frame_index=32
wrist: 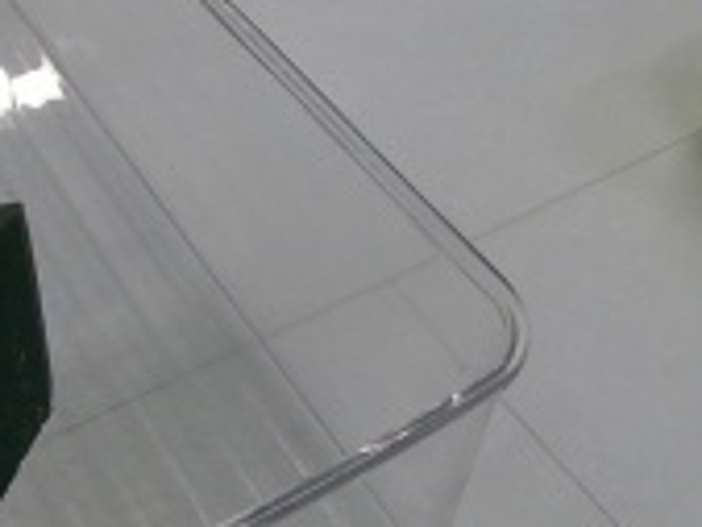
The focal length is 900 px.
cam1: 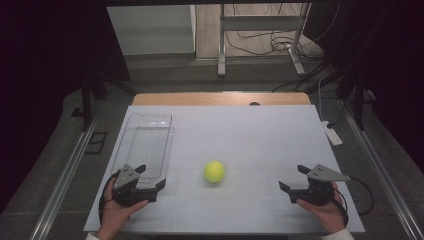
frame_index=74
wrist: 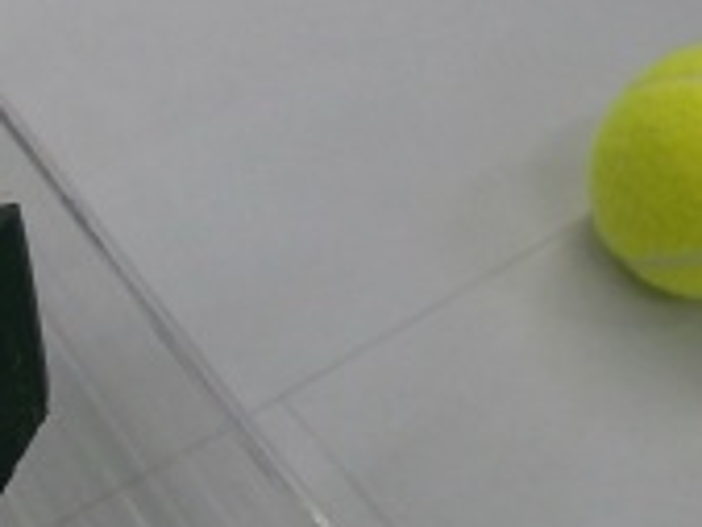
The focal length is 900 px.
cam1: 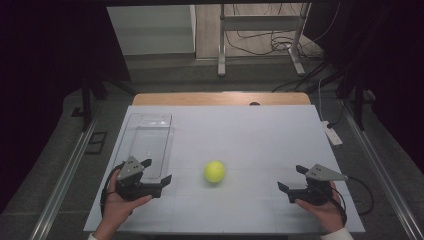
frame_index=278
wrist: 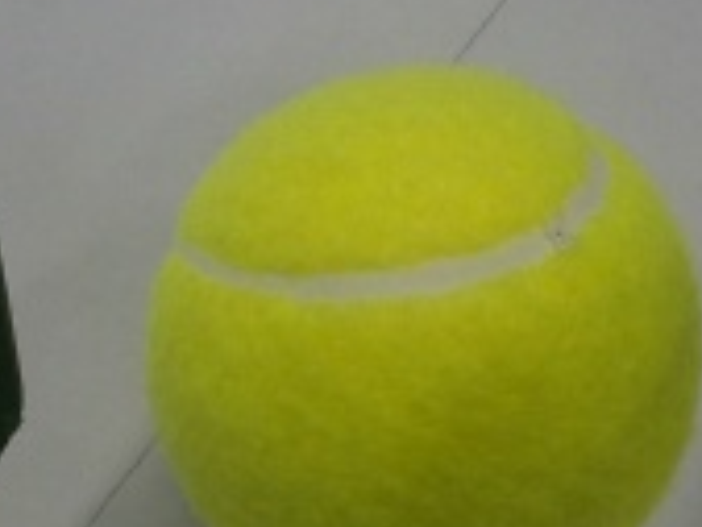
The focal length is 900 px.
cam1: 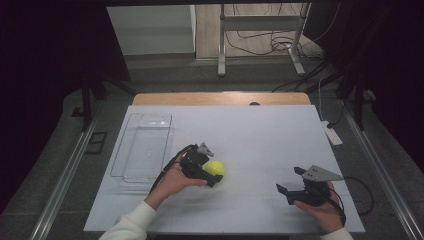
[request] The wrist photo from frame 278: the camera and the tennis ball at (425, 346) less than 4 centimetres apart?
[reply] No.
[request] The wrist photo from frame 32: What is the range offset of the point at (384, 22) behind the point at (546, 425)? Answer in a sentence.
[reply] Seen from the camera, the point at (384, 22) lies further off than the point at (546, 425) by about 9.7 centimetres.
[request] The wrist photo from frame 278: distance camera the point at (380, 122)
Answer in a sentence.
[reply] The point at (380, 122) appears at a camera distance of 9.1 centimetres.
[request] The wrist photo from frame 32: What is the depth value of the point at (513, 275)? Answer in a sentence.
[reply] In camera coordinates, the point at (513, 275) has a depth of 21.3 centimetres.
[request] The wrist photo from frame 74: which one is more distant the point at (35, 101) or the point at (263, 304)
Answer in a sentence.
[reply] Comparing how far the point at (35, 101) and the point at (263, 304) are from the camera, the farther is the point at (35, 101).
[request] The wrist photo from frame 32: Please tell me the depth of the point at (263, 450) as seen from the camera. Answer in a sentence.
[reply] The point at (263, 450) lies at roughly 17.7 centimetres from the camera.
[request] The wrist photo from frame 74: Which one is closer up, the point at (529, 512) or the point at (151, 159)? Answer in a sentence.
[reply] Between the point at (529, 512) and the point at (151, 159), the one closer to the camera is the point at (529, 512).
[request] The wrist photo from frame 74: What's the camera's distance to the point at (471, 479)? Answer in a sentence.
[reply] Relative to the camera, the point at (471, 479) sits at a depth of 21.3 centimetres.
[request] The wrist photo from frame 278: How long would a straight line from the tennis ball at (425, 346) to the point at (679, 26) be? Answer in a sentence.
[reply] The 3D distance between the tennis ball at (425, 346) and the point at (679, 26) comes to 12.2 centimetres.
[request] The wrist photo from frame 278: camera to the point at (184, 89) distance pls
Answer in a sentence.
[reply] The point at (184, 89) lies at roughly 15.9 centimetres from the camera.
